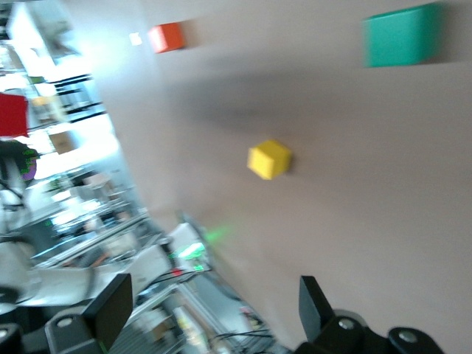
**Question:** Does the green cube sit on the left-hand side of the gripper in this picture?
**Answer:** No

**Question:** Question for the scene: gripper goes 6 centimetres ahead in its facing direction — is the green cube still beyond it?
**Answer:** Yes

